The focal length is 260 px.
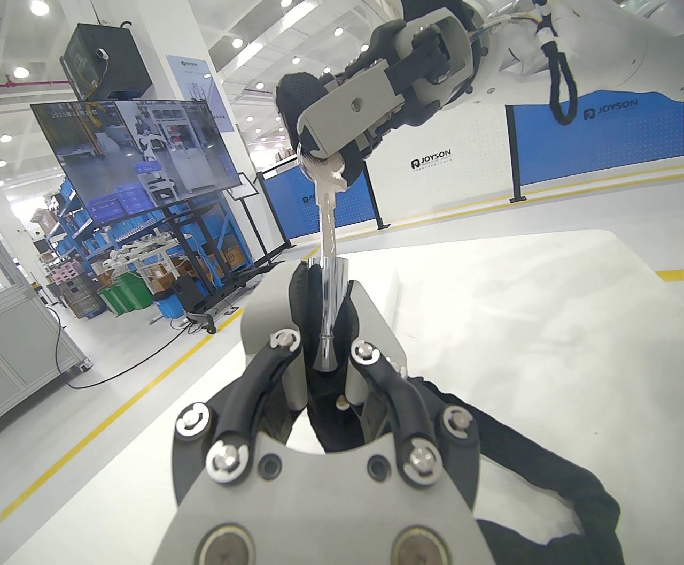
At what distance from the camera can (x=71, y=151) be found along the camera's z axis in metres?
1.512

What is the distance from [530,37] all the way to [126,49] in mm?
4037

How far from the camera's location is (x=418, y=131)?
2.569 m

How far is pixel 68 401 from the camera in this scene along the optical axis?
1.838m

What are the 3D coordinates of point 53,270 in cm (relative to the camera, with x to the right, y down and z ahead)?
(-478.9, -29.4, 415.6)

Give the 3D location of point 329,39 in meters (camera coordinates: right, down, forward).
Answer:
(0.039, -4.005, 3.935)

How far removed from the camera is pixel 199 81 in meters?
2.951

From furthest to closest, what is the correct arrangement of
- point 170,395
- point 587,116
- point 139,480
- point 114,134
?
1. point 587,116
2. point 114,134
3. point 170,395
4. point 139,480

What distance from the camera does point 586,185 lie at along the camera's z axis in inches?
84.79

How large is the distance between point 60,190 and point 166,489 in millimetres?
5551

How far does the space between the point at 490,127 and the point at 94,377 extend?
13.776 feet

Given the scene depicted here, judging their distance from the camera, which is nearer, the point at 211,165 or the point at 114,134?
the point at 114,134

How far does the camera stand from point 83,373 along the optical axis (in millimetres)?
2261

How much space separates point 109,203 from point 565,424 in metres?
2.357

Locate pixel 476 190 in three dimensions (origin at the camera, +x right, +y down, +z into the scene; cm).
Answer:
(157.0, -101.3, 263.3)

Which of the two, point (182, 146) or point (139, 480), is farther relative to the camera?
point (182, 146)

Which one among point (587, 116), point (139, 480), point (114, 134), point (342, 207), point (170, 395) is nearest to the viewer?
point (139, 480)

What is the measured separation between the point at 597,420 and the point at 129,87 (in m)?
4.016

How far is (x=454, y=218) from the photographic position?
263.4 cm

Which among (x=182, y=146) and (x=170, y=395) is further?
(x=182, y=146)

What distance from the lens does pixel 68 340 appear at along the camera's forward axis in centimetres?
222.7

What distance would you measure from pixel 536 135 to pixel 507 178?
16.28 inches

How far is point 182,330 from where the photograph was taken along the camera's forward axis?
2.357 m
